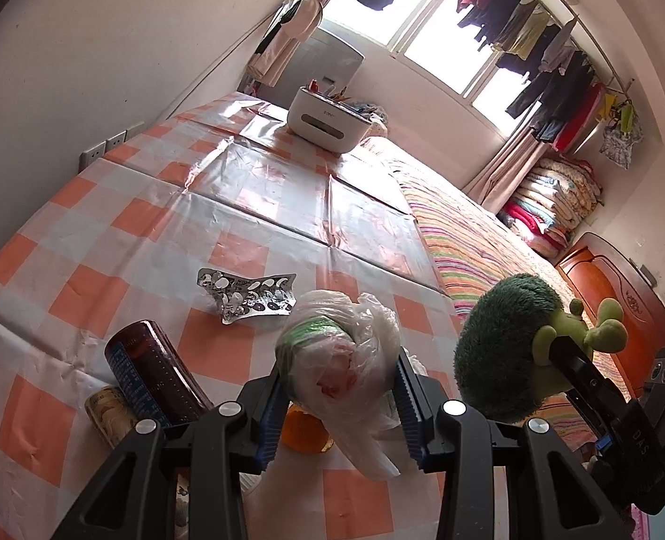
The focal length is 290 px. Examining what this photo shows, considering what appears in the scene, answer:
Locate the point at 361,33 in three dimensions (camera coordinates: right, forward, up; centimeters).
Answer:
(22.3, 185.4, 203.6)

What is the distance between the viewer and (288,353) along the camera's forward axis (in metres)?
0.10

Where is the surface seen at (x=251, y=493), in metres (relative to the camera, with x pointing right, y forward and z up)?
(-0.051, 0.134, -0.137)

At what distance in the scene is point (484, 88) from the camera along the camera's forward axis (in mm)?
2070

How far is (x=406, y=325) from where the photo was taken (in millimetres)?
340

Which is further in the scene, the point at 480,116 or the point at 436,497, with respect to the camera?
the point at 480,116

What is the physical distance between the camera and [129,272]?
0.654 feet

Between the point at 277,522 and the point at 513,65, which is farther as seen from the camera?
the point at 513,65

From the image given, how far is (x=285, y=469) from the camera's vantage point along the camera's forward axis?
0.514 ft

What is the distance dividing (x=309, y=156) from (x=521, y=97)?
2.45 metres

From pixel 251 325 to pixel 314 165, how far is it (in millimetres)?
426

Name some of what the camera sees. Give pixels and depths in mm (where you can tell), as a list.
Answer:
- crumpled white plastic bag (342, 361): 95 mm
- dark red bottle (158, 375): 122 mm
- white organizer box (328, 118): 622 mm
- checked table (153, 224): 249 mm
- crumpled silver blister pack (247, 293): 246 mm
- tan can (108, 413)

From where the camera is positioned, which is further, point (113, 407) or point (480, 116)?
point (480, 116)

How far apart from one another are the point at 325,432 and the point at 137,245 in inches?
8.72

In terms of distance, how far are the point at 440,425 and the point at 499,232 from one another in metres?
1.44

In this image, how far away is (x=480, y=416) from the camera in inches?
2.58

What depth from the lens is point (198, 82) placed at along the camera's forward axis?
78.2 centimetres

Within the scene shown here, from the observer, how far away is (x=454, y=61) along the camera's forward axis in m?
1.95
